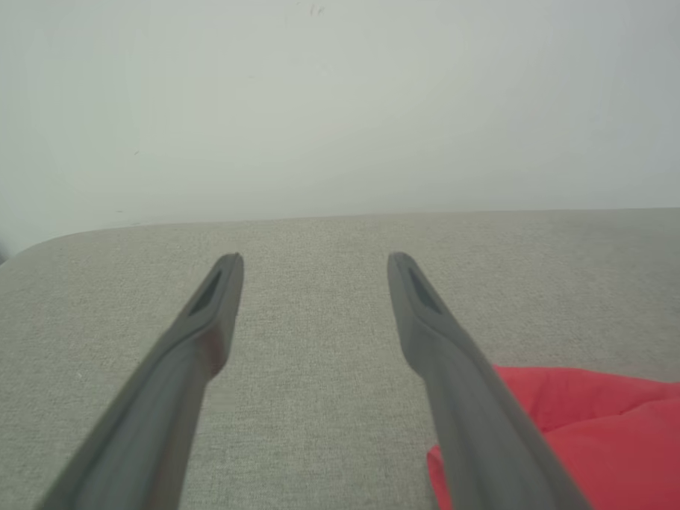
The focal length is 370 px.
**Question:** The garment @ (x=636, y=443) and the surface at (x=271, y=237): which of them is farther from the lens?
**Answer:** the surface at (x=271, y=237)

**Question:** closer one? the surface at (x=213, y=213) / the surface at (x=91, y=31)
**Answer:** the surface at (x=91, y=31)

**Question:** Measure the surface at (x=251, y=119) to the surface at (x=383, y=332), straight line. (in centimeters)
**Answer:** 45.3 cm

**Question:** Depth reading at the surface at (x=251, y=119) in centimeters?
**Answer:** 59.6 cm

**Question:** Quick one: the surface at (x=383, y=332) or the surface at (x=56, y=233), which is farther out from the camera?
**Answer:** the surface at (x=56, y=233)

